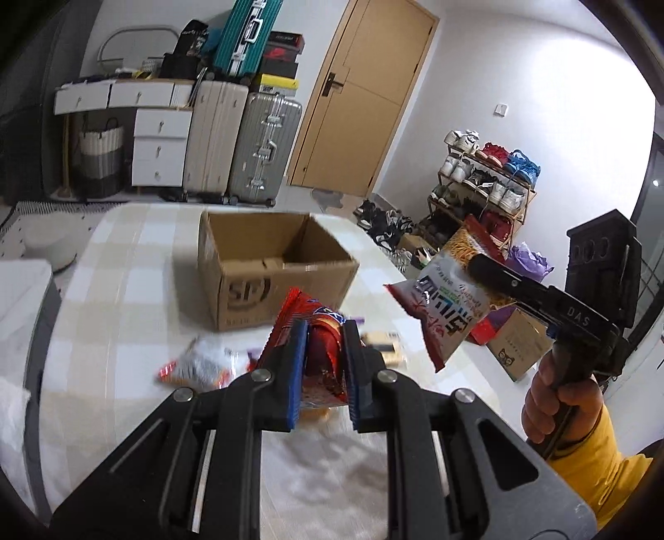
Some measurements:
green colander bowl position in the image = Can't see any green colander bowl.
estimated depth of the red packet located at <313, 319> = 5 inches.
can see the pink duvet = No.
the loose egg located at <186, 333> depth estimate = No loose egg in view.
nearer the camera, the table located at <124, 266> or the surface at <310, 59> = The table located at <124, 266>.
